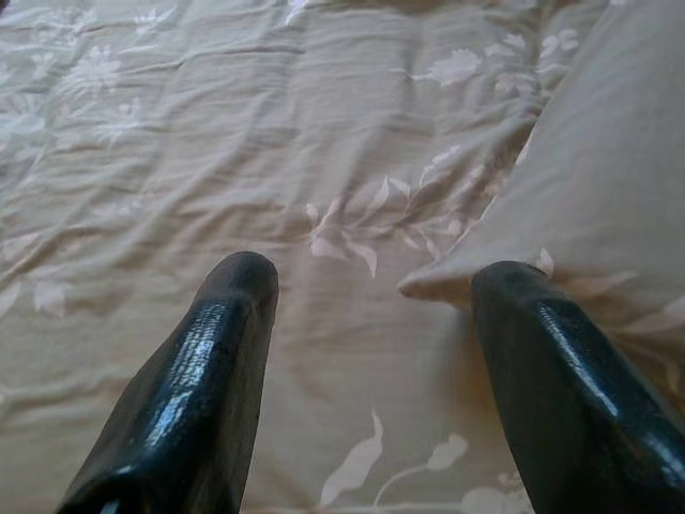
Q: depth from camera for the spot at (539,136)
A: 36.0 cm.
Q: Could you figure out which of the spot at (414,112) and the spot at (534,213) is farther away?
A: The spot at (414,112).
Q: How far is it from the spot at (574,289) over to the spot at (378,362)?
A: 14.9 cm.
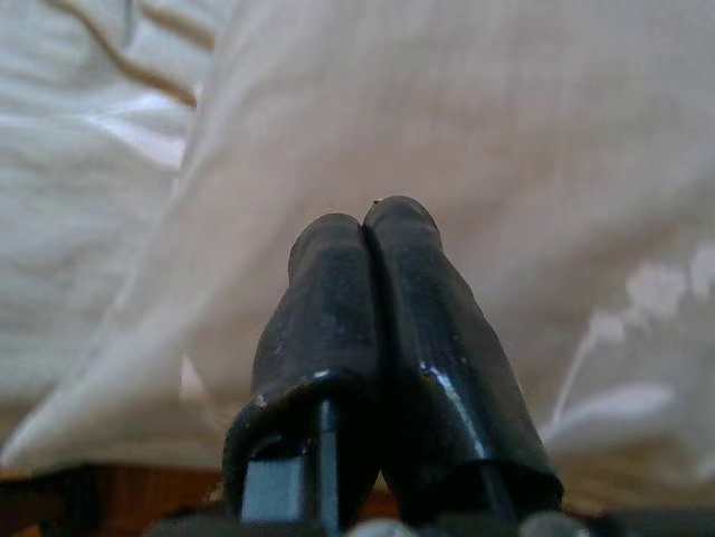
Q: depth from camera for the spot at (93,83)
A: 24.7 cm.
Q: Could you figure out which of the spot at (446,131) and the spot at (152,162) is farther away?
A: The spot at (152,162).
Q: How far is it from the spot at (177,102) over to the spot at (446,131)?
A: 16.6 cm.
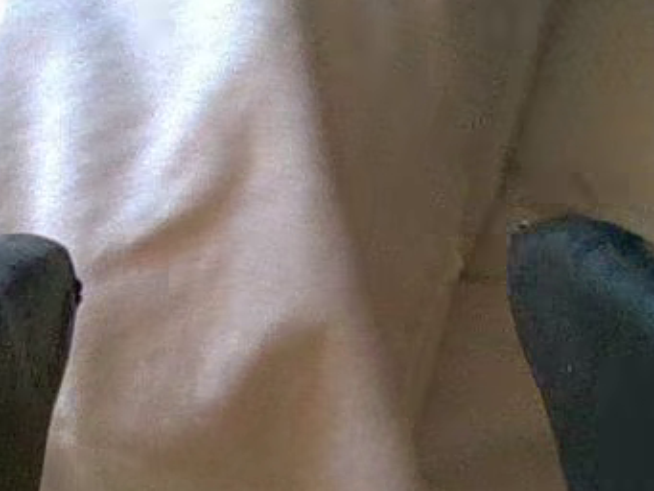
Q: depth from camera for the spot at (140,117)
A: 18.0 cm.
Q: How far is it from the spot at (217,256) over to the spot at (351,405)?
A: 4.4 cm.
